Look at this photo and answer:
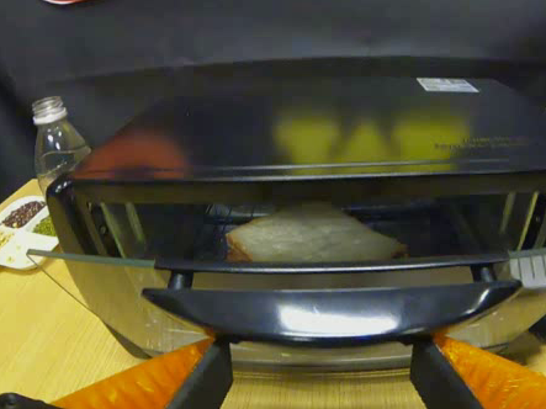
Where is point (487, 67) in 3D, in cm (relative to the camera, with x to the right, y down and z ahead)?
(31.4, -22.9, 48.6)

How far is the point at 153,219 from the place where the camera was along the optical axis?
0.868 ft

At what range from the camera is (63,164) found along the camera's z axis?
30.0cm

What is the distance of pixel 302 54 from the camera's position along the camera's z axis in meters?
0.52

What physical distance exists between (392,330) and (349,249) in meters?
0.16

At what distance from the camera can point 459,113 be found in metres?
0.22

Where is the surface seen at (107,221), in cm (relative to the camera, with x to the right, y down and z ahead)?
(-9.4, 1.2, 21.0)

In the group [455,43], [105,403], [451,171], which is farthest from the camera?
[455,43]

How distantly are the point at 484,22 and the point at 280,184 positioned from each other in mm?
511

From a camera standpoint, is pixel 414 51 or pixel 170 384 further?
pixel 414 51

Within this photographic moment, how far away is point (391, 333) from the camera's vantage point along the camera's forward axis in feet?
0.37

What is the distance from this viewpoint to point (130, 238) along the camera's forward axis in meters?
0.23

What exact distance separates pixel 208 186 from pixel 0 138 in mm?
705

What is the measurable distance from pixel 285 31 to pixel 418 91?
0.31 metres

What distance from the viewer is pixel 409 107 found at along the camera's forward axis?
23.7 cm

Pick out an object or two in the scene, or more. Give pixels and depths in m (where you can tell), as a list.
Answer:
- sandwich [314, 233]: 0.283 m
- water bottle [56, 139]
- black electric oven [332, 134]: 0.206 m
- divided dish [11, 229]: 0.430 m

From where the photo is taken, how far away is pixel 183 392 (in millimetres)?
103

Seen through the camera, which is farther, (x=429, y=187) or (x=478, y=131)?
(x=478, y=131)
